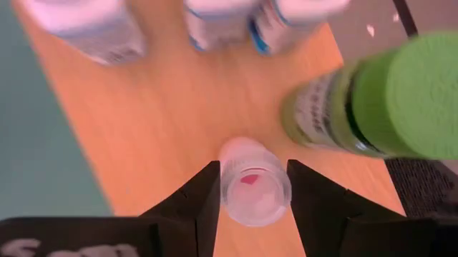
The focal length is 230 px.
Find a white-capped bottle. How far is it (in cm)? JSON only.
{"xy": [94, 24], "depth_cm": 9.4}
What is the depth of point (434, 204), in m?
0.699
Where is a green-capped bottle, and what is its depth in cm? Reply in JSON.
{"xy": [376, 110], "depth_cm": 8.2}
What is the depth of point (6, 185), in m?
0.244
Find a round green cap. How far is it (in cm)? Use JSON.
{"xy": [404, 96], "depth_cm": 7.6}
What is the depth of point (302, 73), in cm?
17.2
